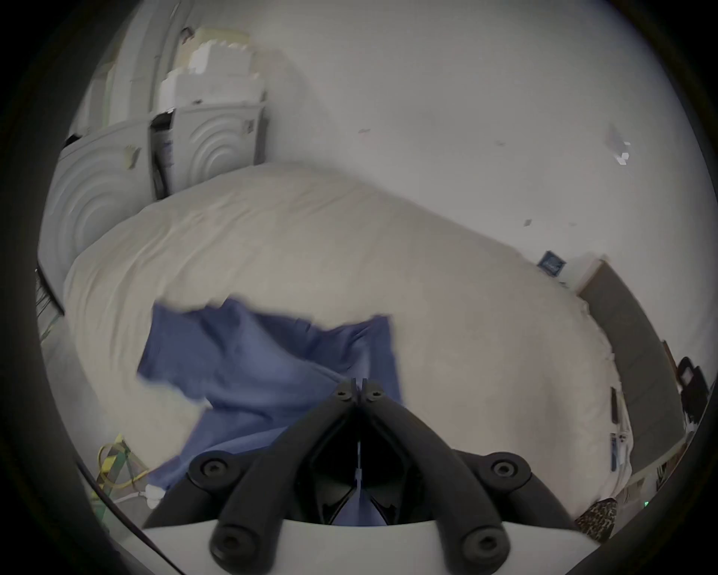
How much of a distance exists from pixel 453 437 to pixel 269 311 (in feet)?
1.179

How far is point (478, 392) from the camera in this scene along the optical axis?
0.315 meters

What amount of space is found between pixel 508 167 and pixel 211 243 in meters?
1.223

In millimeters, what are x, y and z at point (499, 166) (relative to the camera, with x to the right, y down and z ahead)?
(677, -590, 774)

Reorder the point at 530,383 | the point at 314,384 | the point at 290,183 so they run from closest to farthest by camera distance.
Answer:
1. the point at 314,384
2. the point at 530,383
3. the point at 290,183

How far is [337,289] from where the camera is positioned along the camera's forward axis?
406 millimetres

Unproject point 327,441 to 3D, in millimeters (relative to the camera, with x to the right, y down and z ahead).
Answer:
(-11, 54, 62)

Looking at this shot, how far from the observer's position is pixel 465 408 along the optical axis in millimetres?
289

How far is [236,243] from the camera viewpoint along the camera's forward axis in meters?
0.423

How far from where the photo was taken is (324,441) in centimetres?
6.0

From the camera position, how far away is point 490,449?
0.786 feet

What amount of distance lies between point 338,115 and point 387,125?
0.267 metres

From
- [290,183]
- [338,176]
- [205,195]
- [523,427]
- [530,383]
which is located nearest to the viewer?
[523,427]

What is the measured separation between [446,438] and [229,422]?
29.8 centimetres

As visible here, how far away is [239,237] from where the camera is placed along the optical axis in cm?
43.9

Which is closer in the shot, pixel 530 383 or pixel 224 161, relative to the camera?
pixel 530 383

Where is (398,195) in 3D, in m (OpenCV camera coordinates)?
(0.208, -0.489, 1.046)

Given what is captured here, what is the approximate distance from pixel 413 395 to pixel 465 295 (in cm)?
31.6

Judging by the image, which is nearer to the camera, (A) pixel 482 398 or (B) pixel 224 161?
(A) pixel 482 398

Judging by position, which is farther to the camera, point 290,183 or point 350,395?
point 290,183

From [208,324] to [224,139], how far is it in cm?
99.5

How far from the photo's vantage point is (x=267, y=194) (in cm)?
63.0

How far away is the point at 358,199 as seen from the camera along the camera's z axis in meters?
0.780
